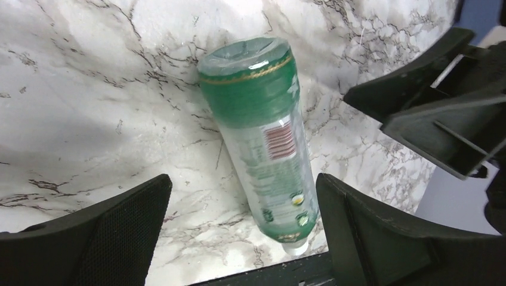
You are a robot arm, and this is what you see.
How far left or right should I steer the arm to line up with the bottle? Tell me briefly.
About 13 mm right, I think.
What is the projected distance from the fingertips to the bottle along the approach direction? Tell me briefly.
31 mm.
